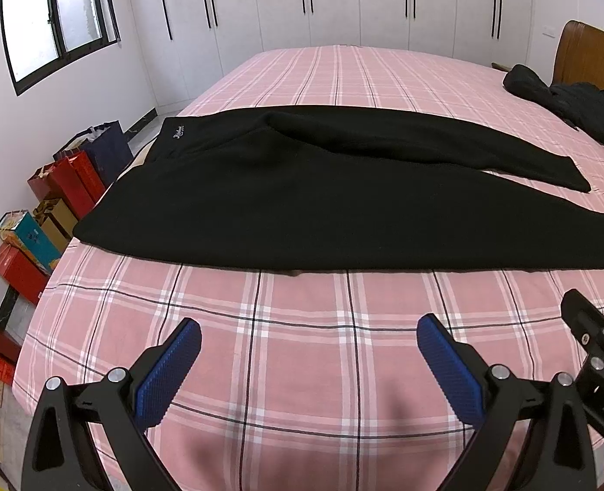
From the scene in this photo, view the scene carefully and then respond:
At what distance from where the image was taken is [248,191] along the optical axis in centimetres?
29.0

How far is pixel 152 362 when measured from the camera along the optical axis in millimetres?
75

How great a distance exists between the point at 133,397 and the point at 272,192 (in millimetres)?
251

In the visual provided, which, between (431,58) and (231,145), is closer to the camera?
(231,145)

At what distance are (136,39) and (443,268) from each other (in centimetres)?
286.7

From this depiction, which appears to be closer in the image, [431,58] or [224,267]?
[224,267]

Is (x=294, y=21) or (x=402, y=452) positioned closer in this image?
(x=402, y=452)

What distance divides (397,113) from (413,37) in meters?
1.907

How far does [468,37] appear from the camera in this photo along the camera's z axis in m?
1.375

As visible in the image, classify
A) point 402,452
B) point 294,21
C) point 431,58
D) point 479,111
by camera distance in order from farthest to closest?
point 294,21, point 431,58, point 479,111, point 402,452

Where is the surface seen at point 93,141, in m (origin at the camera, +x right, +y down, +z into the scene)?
(-1.171, -0.571, 1.069)

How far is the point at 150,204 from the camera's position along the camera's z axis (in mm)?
301

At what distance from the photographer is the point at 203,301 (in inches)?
8.76

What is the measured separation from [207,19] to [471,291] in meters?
2.493

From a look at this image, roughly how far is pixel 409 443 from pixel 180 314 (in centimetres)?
21.2

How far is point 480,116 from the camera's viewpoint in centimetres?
46.9

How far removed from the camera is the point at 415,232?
24.4 cm

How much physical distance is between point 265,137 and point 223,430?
0.349 metres

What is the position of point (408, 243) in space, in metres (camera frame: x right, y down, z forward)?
(0.100, -0.002, 0.236)

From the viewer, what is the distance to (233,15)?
4.913ft

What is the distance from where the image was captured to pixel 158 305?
0.221 metres

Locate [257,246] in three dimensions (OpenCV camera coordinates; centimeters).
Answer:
(-4.1, 0.1, 24.0)

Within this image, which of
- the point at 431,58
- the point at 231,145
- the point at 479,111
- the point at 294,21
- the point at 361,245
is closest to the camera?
the point at 361,245
